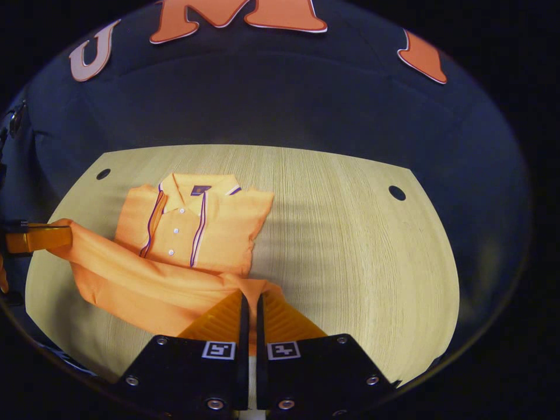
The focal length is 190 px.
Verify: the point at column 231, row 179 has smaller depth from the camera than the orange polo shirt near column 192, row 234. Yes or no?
No.
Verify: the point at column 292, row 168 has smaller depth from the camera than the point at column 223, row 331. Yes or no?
No.
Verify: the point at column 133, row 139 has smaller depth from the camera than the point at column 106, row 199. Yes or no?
No.
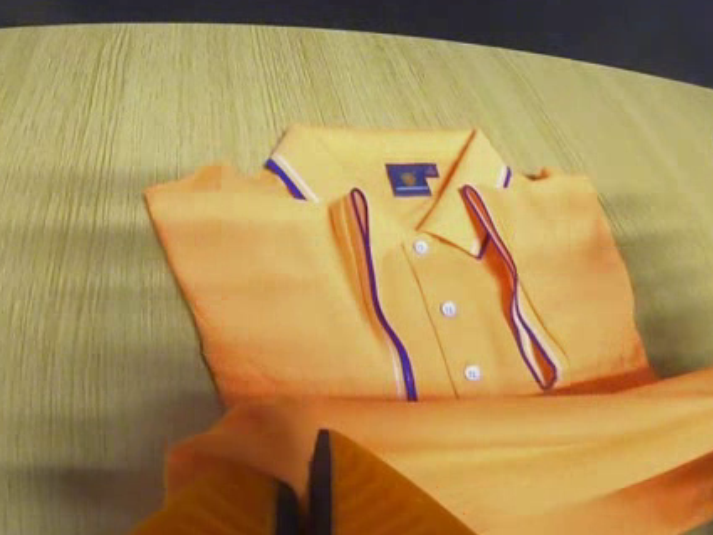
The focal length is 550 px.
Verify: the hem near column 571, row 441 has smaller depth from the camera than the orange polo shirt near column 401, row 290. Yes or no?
Yes.
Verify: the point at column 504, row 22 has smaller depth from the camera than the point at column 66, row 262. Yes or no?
No.
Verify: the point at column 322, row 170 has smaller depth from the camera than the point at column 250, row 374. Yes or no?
No.
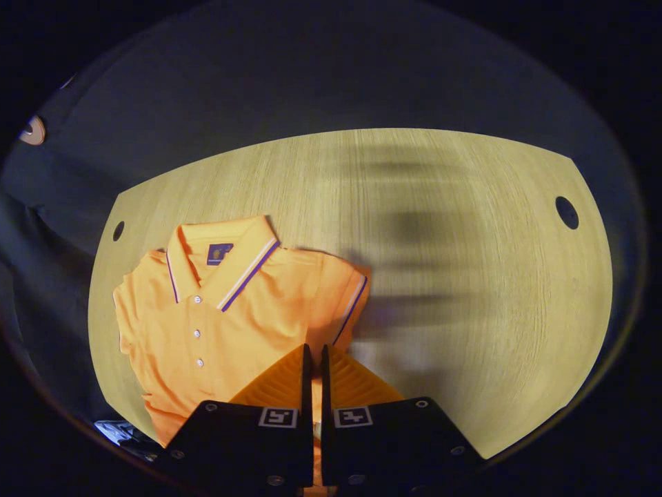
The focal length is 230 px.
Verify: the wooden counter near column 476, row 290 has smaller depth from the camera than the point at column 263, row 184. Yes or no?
Yes.
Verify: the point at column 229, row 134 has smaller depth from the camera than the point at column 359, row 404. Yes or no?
No.
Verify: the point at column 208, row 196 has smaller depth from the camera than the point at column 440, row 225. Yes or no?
No.
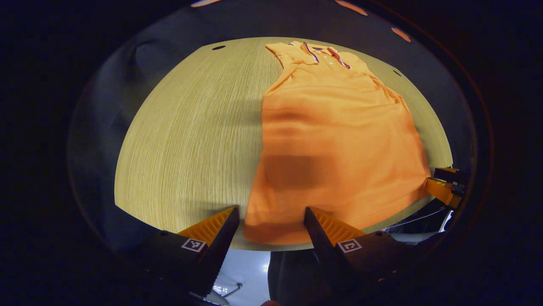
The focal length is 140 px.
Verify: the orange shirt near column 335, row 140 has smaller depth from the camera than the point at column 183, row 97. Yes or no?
Yes.
